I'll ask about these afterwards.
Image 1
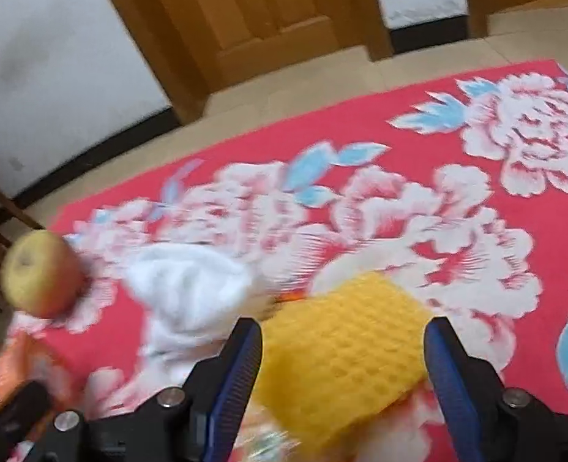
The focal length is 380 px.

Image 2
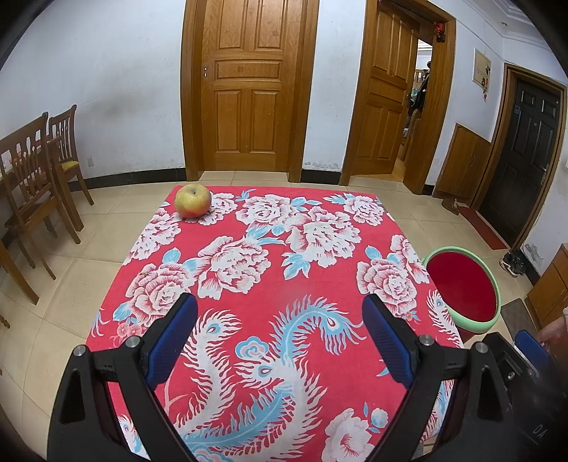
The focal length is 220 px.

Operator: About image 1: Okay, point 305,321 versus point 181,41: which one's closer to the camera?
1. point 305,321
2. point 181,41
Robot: 1
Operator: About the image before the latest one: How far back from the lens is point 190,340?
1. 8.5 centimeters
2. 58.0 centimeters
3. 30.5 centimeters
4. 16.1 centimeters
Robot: 4
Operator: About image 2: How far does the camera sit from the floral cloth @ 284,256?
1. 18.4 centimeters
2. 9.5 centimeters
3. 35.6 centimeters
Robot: 3
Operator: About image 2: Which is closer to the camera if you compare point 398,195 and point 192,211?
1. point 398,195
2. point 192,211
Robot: 2
